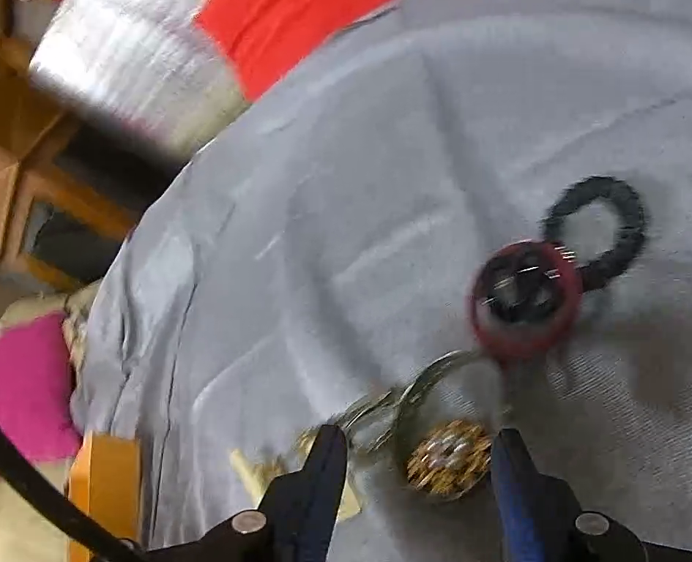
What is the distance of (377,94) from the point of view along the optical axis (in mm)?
416

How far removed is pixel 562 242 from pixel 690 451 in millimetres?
106

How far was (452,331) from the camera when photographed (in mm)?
205

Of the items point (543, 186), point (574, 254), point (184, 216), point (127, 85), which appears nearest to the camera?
point (574, 254)

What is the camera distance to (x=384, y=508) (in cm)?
18.3

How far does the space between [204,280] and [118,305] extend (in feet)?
1.12

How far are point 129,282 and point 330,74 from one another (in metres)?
0.52

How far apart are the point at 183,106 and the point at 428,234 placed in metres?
1.00

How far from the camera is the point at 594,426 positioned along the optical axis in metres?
0.13

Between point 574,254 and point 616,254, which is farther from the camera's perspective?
point 574,254

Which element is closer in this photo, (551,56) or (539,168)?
(539,168)

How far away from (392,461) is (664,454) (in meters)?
0.12

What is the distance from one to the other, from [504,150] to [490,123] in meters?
0.03

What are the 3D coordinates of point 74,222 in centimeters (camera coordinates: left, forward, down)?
(72.4, 103.1, -16.6)

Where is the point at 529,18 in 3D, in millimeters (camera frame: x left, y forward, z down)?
(-125, 269, -196)

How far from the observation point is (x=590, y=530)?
0.207 ft

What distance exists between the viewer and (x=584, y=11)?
0.769 feet

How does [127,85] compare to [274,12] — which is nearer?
[274,12]

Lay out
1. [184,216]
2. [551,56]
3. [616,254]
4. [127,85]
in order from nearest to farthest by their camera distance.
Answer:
[616,254] < [551,56] < [184,216] < [127,85]

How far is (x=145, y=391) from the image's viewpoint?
55.0cm

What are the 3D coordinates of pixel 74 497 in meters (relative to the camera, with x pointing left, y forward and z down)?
(0.408, 0.510, 0.295)

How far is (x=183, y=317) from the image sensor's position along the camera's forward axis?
1.916ft

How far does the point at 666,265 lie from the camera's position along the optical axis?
136mm
